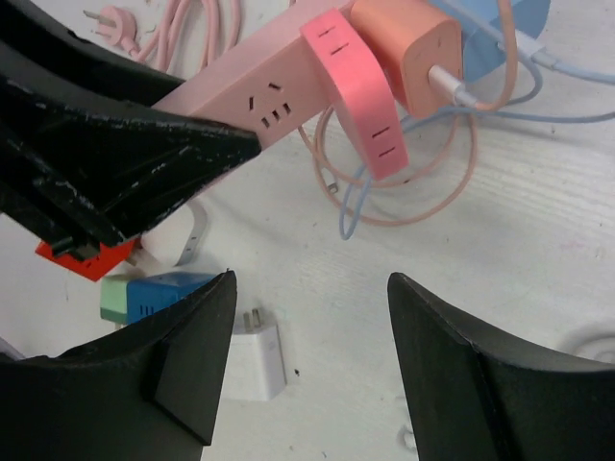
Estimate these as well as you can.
To shift the view from the blue cube socket at [483, 57] toward the white rectangular charger block at [255, 376], should the camera pan right or left? Answer: Left.
Which of right or left would make the claim 'the blue cube socket at [483, 57] isn't on the gripper's ___' a lie, judging by the camera view? Answer: Right.
A rope from the camera is just long enough to reach the blue cube socket at [483, 57]. Would it reach the white rectangular charger block at [255, 376] too? Answer: No.
